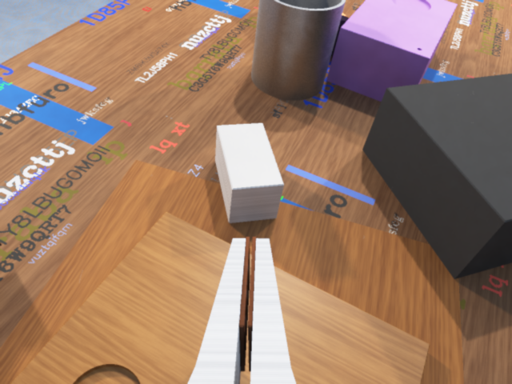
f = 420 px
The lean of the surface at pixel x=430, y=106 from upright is 90°.
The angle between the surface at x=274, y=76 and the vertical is 0°.
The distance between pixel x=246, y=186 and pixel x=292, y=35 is 7.0 in.
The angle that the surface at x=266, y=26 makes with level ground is 90°.
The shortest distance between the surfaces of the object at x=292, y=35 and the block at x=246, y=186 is 3.9 in.
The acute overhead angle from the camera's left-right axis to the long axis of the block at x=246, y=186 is 78°.
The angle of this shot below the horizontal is 48°.
